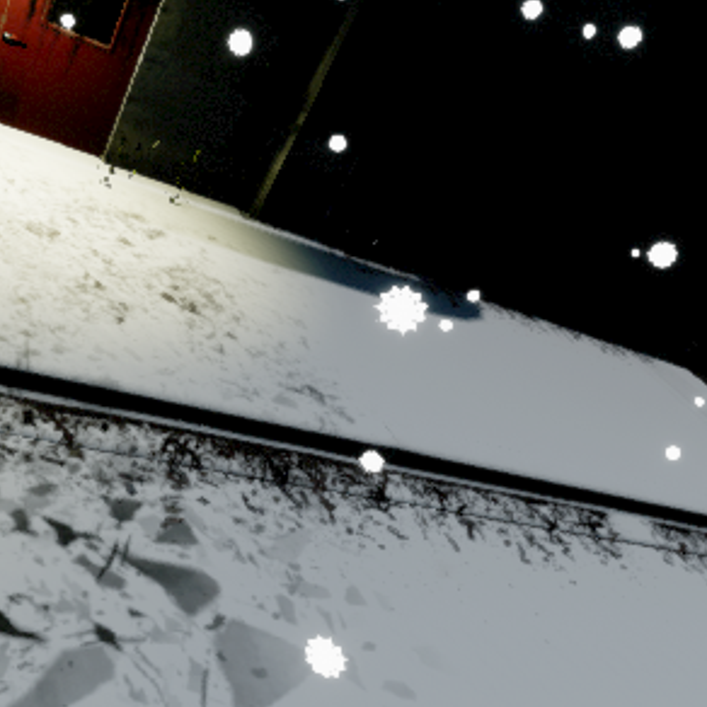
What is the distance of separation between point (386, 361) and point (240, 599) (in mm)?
3930

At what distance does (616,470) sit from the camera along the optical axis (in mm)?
8745

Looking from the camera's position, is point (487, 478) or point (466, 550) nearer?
point (466, 550)

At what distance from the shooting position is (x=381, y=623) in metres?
5.05

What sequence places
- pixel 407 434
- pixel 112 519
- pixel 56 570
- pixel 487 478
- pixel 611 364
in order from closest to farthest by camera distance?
pixel 56 570, pixel 112 519, pixel 407 434, pixel 487 478, pixel 611 364

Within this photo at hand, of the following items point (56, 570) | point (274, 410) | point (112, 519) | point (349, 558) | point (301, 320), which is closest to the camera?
point (56, 570)

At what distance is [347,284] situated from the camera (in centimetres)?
959

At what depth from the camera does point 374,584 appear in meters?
5.33

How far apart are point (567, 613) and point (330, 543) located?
211 centimetres

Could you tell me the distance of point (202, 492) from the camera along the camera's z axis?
518 centimetres

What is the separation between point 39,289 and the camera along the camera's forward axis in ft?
19.0

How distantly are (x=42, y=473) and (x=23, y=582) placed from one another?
865mm

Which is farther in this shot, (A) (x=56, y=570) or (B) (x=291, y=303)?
(B) (x=291, y=303)

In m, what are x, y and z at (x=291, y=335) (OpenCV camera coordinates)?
(-0.64, -0.17, 7.45)

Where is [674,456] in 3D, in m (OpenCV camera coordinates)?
(2.00, 0.66, 5.32)

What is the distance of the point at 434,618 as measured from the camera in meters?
5.37

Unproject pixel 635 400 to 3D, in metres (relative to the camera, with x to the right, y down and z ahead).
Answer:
(3.82, 0.67, 11.49)

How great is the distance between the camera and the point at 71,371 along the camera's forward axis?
5020 mm

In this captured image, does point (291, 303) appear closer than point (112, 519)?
No

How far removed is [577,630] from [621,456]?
11.2ft

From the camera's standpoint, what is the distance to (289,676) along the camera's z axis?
4260 millimetres

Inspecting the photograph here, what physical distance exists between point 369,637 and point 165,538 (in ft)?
4.61

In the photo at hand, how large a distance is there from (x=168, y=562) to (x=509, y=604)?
2.78m
